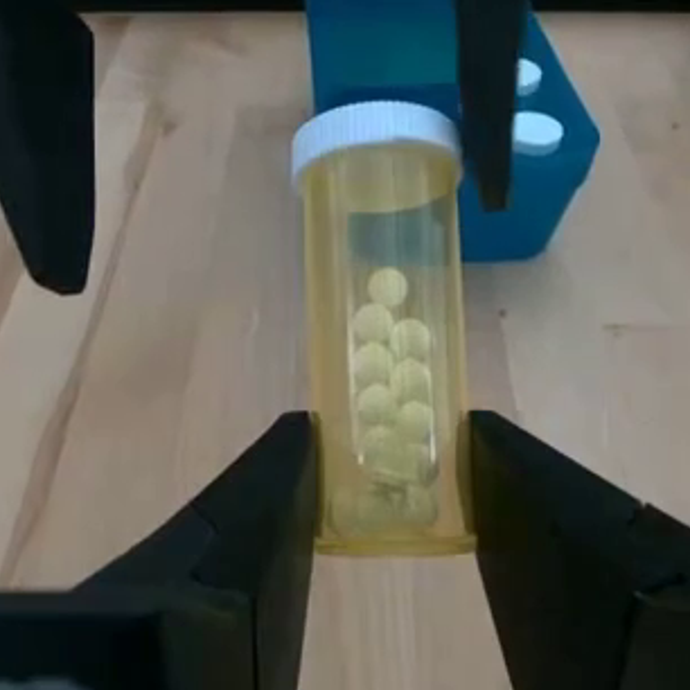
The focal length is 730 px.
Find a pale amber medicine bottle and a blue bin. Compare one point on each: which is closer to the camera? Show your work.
Pale amber medicine bottle: at (373, 152), depth ≈ 10.5 cm
Blue bin: at (379, 19), depth ≈ 43.8 cm
Depths: 10.5 < 43.8
Closer: pale amber medicine bottle
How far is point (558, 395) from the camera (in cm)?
30.7
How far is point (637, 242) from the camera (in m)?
0.370
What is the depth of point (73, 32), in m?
0.152
